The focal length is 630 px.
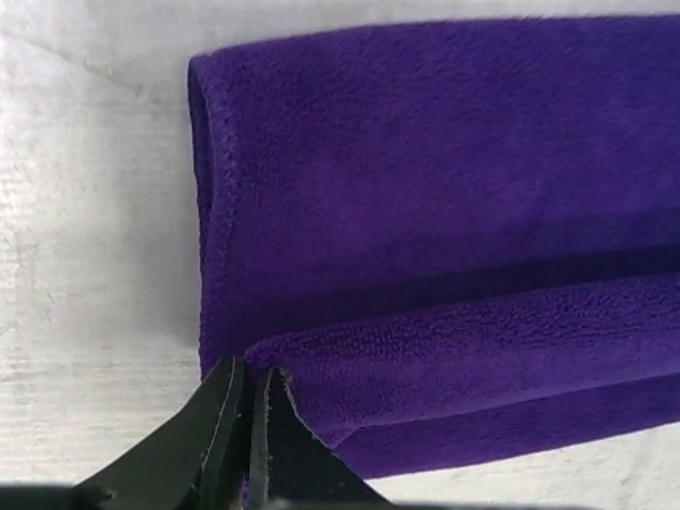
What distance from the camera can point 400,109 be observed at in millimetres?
169

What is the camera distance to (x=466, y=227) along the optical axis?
18.8 centimetres

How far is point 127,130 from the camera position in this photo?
0.155 meters

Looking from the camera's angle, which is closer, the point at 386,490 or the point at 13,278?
the point at 13,278

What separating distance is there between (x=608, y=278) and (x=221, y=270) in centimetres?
12.6

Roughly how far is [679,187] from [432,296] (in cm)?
8.4

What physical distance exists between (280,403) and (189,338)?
0.253 ft

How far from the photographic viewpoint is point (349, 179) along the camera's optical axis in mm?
171

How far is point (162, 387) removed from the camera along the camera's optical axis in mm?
184

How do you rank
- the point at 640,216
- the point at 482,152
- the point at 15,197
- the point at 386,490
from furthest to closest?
the point at 386,490
the point at 640,216
the point at 482,152
the point at 15,197

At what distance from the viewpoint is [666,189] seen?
205 millimetres

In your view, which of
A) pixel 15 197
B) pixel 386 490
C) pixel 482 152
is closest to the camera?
pixel 15 197

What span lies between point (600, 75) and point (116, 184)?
0.134 metres

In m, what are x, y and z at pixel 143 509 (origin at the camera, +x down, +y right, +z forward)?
(0.027, -0.021, 0.063)

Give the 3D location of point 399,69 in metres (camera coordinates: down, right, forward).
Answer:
(-0.046, 0.014, 0.165)

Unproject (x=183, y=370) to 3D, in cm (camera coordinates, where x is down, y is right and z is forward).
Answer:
(3.5, -4.7, 18.4)

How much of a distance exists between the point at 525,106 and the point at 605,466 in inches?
6.35

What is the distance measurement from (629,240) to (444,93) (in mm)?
82

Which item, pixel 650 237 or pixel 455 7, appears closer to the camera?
pixel 455 7

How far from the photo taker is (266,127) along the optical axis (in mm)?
158

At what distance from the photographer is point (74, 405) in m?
0.177

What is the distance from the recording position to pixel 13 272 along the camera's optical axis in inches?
6.19
